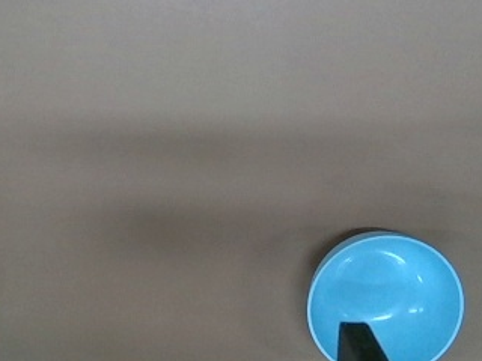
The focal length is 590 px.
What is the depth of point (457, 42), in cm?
51.5
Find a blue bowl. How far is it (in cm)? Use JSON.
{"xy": [386, 298], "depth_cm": 54.6}
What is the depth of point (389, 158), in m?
0.534
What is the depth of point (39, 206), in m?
0.548
